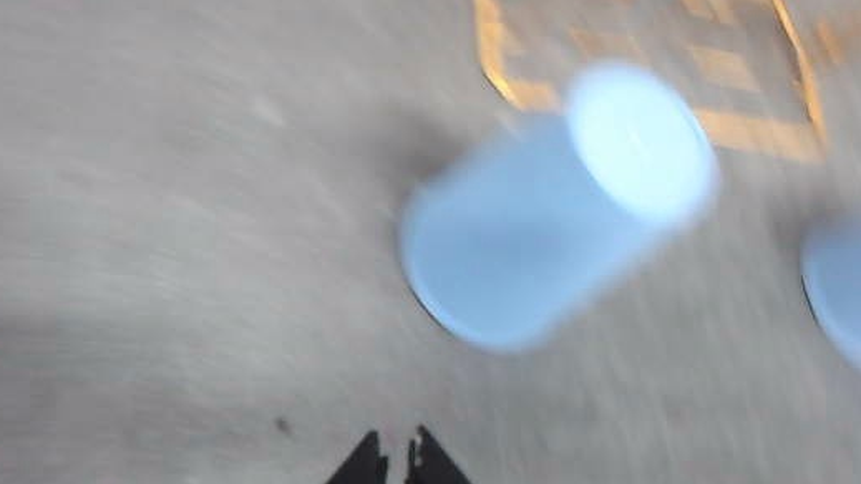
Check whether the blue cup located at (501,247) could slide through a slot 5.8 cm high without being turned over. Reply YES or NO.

NO.

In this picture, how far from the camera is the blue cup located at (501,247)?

28.1 cm.

